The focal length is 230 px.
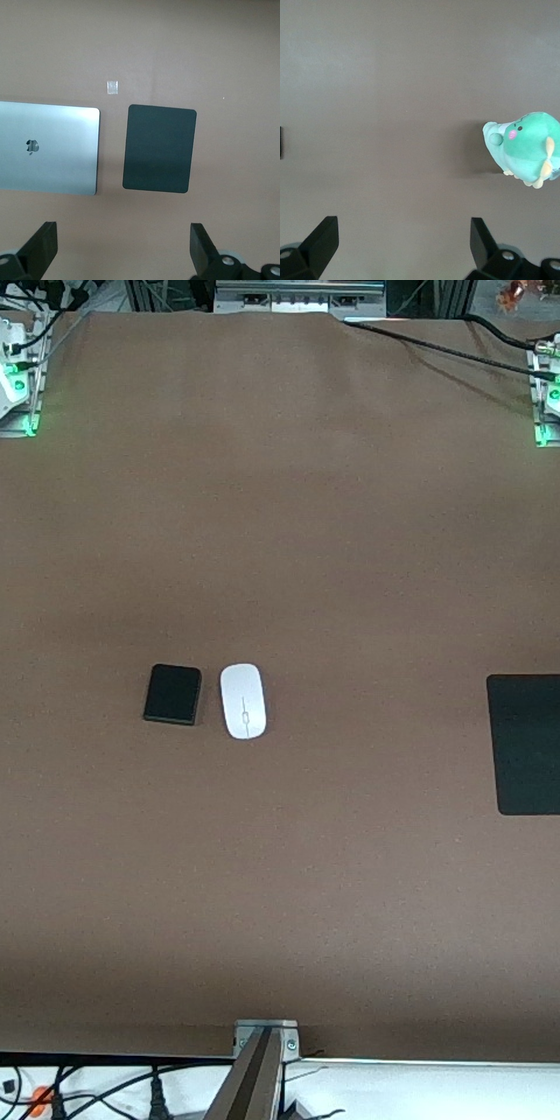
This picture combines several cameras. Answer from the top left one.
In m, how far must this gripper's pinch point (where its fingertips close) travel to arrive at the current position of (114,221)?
0.429

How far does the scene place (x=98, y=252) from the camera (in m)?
0.573

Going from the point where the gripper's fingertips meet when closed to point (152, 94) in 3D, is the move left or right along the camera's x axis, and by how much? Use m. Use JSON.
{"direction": "right", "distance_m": 0.042}

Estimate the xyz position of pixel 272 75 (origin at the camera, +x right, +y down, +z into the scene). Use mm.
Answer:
(315, -154, 539)

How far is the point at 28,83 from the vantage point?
1.725 ft

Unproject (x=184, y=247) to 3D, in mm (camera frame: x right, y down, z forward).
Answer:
(115, 278, 578)

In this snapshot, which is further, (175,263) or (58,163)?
(175,263)

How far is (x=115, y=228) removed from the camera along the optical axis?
56.8cm

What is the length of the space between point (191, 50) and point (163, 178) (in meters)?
0.312

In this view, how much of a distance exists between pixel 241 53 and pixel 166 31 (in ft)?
0.605

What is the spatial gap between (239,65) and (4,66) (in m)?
0.549

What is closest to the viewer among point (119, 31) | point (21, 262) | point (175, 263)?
point (21, 262)

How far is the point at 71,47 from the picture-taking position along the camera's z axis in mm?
520

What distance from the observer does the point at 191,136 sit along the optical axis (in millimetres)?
548

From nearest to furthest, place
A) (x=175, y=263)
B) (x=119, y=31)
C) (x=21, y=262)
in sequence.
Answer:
(x=21, y=262) → (x=119, y=31) → (x=175, y=263)

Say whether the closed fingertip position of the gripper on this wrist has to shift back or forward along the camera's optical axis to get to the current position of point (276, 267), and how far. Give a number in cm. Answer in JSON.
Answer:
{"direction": "back", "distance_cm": 6.8}

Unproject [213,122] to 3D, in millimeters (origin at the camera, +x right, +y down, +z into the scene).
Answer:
(177, -43, 547)

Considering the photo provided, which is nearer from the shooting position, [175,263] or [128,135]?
[128,135]

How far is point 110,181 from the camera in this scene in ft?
1.819

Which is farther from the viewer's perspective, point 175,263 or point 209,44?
point 175,263

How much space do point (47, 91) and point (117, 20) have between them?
23.0 cm

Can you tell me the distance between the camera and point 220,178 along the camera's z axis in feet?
1.843

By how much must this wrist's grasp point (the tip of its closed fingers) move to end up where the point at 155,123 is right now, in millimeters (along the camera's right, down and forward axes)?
(47, -104, 378)

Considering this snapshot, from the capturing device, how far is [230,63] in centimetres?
53.3

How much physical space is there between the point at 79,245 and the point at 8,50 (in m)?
0.502

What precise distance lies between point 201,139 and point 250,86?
0.559 feet

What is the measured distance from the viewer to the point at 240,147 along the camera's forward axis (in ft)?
1.822
